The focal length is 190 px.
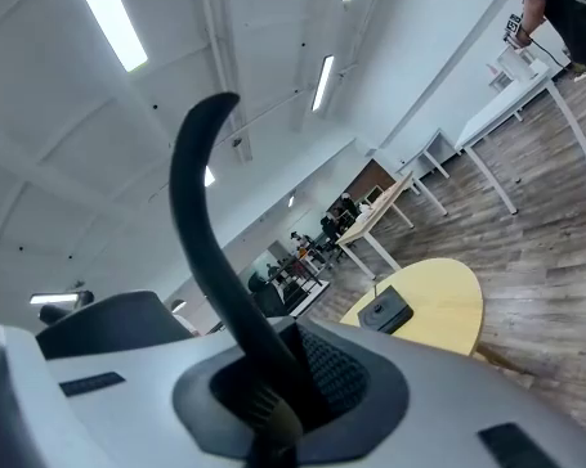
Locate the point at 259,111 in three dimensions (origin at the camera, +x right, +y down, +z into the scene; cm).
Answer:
(-66.8, -243.4, 341.4)

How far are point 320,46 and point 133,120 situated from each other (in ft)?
11.083

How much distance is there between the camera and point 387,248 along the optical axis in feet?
10.250

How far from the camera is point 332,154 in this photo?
4.759 metres

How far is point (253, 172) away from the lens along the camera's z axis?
4.455m

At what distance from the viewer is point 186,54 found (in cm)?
164.5

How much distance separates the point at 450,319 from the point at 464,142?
58.23 inches

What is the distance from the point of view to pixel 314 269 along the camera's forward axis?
19.023ft

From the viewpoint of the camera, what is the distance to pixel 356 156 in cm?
562.4

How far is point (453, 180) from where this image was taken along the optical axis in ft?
8.977

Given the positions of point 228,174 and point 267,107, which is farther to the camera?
point 228,174

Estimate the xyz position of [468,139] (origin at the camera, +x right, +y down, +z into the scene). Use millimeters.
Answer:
(1307, -686, 1057)

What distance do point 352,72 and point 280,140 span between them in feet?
7.950

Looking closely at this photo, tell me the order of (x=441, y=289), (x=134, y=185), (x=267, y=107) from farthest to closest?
(x=267, y=107) > (x=134, y=185) > (x=441, y=289)

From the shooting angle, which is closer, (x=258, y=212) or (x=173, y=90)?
(x=173, y=90)

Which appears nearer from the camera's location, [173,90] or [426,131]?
[173,90]

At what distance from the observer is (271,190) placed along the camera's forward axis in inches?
174.36

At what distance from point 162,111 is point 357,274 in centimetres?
400.5

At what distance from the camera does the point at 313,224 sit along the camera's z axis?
6177 millimetres

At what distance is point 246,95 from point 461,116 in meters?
4.070

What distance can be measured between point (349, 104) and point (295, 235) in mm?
3961

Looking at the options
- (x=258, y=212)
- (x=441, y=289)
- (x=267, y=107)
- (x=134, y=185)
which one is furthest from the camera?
(x=258, y=212)

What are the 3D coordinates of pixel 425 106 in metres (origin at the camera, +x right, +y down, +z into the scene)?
(2.755, -2.614, 3.080)
